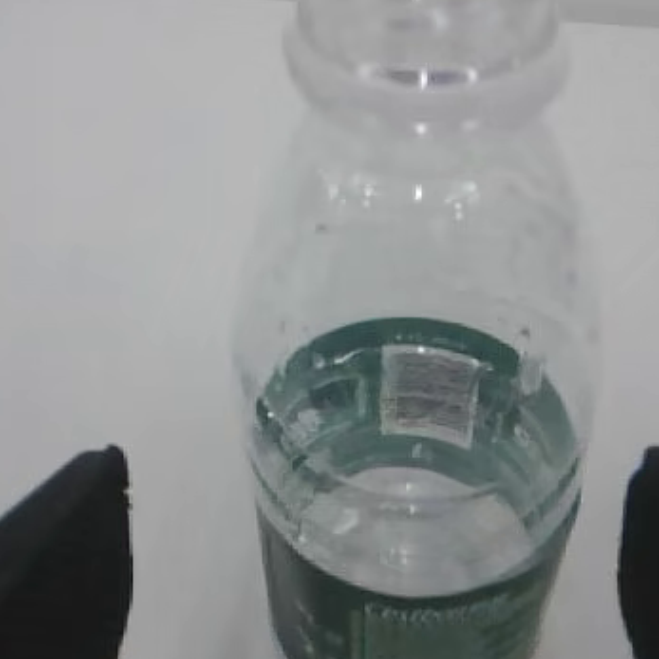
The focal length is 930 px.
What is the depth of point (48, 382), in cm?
27.5
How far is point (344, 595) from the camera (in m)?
0.151
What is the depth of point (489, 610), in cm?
15.4
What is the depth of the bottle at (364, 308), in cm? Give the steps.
Physical size ~ 11.3 cm
Edges: (236, 308), (593, 308)
Apparent size = 593 - 236 = 357 px
Distance from the camera = focal length * physical size / apparent size = 930 * 11.3 / 357 = 29.4 cm
